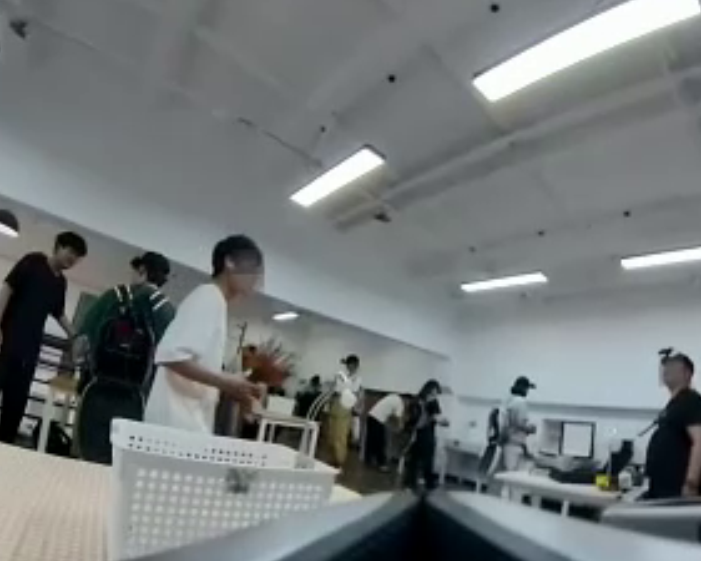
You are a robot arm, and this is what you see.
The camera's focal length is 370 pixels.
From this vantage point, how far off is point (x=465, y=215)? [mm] About 4173 millimeters.
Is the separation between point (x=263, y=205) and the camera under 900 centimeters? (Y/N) Y.
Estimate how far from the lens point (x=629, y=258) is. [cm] Point (x=629, y=258) sits about 302.8 centimeters away.
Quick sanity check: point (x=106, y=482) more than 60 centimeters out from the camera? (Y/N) Y.
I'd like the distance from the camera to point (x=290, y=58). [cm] 300.6 centimeters or so.
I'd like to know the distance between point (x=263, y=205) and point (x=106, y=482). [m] Straight line: 4.043 meters.
